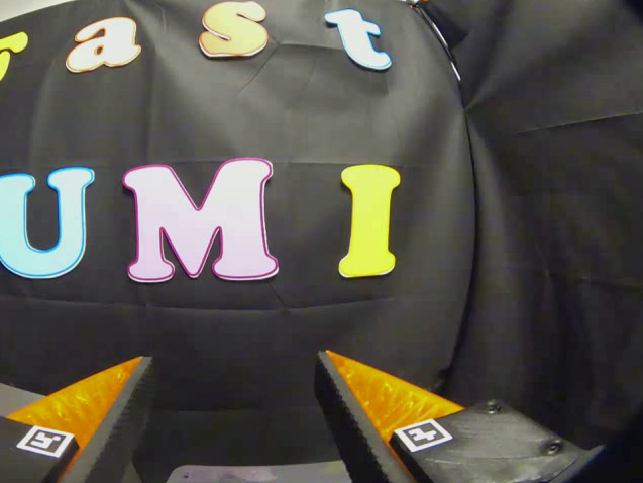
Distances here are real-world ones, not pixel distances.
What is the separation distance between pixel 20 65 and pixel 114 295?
32.94 inches

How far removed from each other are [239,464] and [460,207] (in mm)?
1020

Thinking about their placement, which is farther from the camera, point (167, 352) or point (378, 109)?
point (378, 109)

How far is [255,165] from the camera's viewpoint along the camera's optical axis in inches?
28.15

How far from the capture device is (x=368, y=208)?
2.571 ft

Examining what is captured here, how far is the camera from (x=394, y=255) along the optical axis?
80.3 centimetres

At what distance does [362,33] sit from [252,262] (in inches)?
31.50

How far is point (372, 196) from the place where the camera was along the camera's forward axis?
0.786m

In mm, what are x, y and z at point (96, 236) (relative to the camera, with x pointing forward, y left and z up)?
(624, 505, 7)

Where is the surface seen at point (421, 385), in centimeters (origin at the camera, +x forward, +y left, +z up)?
(83.9, -31.4, -46.4)

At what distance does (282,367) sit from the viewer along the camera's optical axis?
74.3 centimetres

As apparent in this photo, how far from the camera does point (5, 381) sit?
0.535 metres

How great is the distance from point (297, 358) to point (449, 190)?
0.620m

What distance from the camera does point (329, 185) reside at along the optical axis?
0.759 m

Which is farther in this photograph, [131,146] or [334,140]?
[334,140]

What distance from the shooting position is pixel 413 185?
0.815 metres

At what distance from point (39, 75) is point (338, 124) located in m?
0.839

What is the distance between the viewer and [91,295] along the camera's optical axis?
2.042 ft

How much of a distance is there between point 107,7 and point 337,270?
108.9cm

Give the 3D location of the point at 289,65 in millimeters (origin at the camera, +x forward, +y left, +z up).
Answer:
(733, 55, 513)
